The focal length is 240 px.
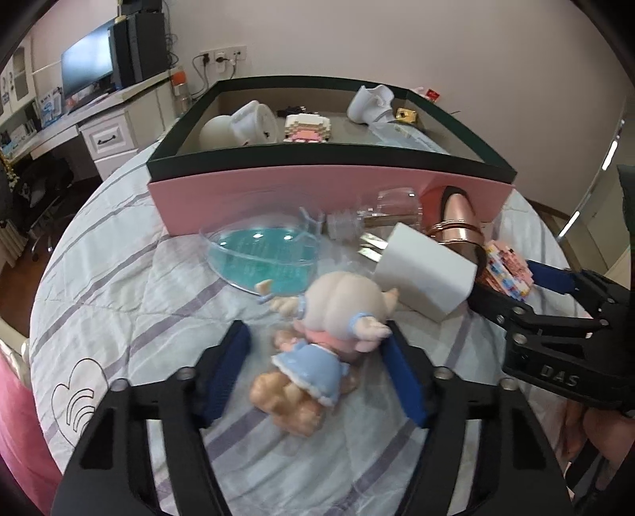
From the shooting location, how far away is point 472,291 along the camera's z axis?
0.415 ft

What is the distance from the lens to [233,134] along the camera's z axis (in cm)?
16.9

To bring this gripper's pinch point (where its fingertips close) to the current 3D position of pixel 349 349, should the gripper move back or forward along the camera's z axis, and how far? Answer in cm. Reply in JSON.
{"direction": "back", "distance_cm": 3.5}

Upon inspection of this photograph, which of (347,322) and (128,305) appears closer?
(347,322)

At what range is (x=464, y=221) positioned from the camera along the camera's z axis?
0.12 metres

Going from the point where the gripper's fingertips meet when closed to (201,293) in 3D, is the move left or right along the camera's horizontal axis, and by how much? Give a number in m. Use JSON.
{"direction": "left", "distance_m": 0.060}

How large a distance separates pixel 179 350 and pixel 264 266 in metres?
0.07

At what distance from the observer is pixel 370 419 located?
92 mm

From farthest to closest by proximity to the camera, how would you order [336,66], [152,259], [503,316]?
1. [336,66]
2. [152,259]
3. [503,316]

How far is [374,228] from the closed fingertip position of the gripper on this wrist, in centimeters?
6.5

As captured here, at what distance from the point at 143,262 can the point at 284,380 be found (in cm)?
12.0

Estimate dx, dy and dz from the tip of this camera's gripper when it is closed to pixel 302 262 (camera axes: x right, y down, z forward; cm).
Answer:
(-0.5, -3.4, 1.0)

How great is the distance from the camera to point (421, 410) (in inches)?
2.43

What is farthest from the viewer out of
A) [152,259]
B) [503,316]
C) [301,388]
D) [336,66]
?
[336,66]

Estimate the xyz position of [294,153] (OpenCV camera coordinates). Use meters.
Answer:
(-0.009, -0.058, 0.122)

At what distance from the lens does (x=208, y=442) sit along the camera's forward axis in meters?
0.08

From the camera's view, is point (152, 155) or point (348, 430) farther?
point (152, 155)

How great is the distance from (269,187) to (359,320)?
89 mm

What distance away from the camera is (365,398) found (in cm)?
9.8

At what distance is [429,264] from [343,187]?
6.7cm

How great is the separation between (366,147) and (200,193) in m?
0.10

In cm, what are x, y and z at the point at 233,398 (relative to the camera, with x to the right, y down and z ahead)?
(-3.5, 6.2, 9.4)

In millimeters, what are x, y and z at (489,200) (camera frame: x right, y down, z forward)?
(151, -52, 163)

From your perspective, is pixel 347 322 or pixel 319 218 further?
pixel 319 218

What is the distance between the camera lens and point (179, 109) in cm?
95.7

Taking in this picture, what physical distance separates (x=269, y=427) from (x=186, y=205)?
130 millimetres

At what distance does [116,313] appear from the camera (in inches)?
4.29
